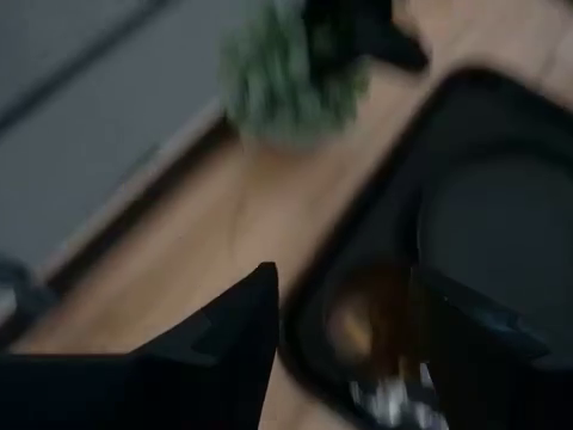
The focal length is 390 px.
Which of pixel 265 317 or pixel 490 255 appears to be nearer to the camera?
pixel 265 317

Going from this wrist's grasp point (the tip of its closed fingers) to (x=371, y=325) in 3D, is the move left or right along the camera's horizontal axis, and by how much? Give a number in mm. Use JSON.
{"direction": "right", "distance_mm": 65}

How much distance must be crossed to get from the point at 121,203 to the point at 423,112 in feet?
1.136

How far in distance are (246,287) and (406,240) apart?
34.5 centimetres

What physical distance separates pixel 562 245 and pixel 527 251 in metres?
0.044

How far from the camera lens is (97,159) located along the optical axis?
140.9cm

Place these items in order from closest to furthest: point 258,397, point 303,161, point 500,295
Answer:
1. point 258,397
2. point 500,295
3. point 303,161

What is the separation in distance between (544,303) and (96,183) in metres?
1.370

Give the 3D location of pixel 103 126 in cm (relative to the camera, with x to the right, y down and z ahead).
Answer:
(-66.1, -32.3, 145.9)

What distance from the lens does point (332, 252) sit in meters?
0.391

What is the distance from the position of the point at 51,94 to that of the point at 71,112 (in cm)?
11.3

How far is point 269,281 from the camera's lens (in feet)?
0.297

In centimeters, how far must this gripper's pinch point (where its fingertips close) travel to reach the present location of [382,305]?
28.9

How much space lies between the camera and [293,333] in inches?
14.40

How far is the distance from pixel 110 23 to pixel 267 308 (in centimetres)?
188.3

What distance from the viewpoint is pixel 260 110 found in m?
0.343

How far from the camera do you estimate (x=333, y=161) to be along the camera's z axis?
0.438 metres

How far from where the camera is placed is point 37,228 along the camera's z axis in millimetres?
1314

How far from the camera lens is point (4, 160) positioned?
4.607ft

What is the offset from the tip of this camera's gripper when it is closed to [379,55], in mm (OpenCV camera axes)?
(40, -122, 136)

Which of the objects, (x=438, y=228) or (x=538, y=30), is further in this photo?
(x=538, y=30)

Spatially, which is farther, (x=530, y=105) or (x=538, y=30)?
(x=538, y=30)

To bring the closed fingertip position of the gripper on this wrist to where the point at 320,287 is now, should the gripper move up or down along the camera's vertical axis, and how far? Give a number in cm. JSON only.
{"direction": "down", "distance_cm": 5.2}

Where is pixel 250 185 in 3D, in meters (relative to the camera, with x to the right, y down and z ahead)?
(-0.038, -0.032, 0.425)

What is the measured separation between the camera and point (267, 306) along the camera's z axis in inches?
3.33

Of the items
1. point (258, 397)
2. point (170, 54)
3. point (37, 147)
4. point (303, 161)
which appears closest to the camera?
point (258, 397)

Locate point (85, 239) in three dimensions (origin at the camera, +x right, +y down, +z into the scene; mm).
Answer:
(-192, 24, 387)
